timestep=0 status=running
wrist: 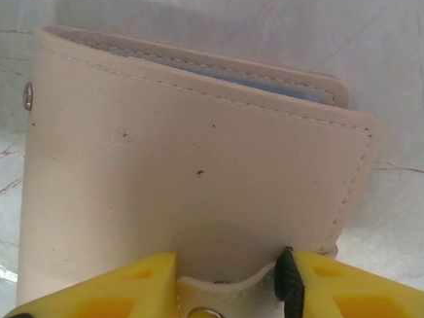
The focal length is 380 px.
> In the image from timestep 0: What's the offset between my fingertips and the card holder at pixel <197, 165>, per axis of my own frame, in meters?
The gripper-frame move from the fingertips to the card holder at pixel <197, 165> is 0.008 meters left, 0.029 meters up and 0.002 meters forward.
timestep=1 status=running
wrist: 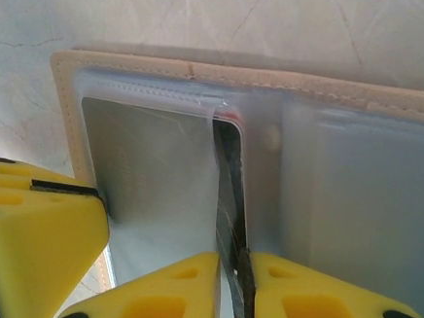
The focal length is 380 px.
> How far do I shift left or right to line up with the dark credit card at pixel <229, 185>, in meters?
The off-center distance of the dark credit card at pixel <229, 185> from the gripper centerline is 0.001 meters left.
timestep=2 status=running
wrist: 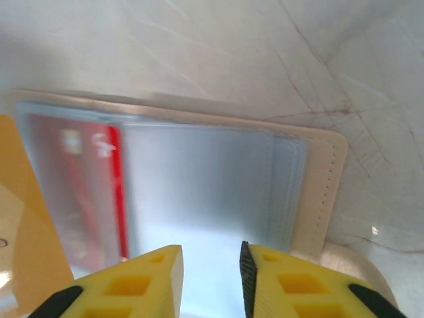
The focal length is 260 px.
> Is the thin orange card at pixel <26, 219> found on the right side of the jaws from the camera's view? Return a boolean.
False
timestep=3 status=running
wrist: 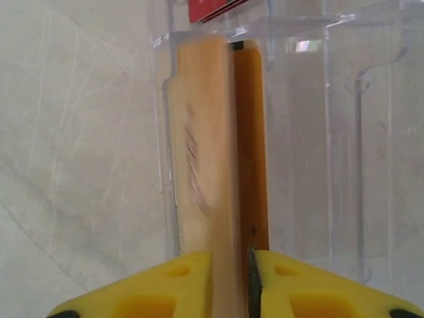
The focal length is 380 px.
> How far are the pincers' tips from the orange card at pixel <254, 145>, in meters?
The straight-line distance between the gripper tips and the orange card at pixel <254, 145> is 0.032 meters.
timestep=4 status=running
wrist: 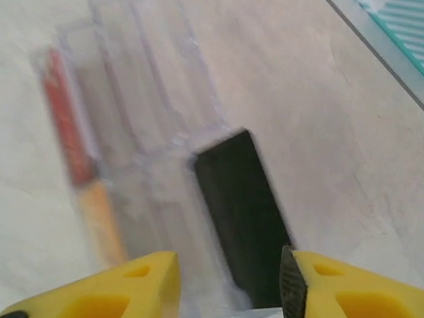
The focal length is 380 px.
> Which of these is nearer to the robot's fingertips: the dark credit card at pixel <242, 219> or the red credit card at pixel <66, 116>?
Given the dark credit card at pixel <242, 219> and the red credit card at pixel <66, 116>, the closer one to the gripper is the dark credit card.
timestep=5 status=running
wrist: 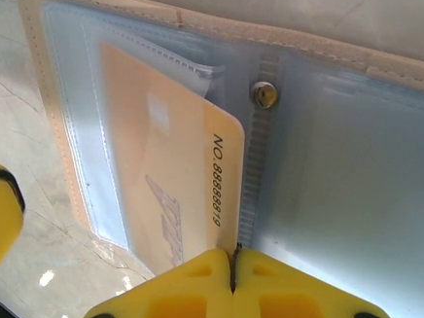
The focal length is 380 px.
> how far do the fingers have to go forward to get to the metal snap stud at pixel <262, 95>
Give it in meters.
The forward offset of the metal snap stud at pixel <262, 95> from the gripper's fingertips along the tool axis is 0.016 meters.
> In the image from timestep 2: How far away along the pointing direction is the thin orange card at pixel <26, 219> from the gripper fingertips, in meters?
For the fingertips to be even with the thin orange card at pixel <26, 219>, the arm must advance 0.014 meters.
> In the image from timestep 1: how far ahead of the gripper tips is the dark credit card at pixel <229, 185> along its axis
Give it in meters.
The axial distance from the jaws to the dark credit card at pixel <229, 185> is 0.009 meters.
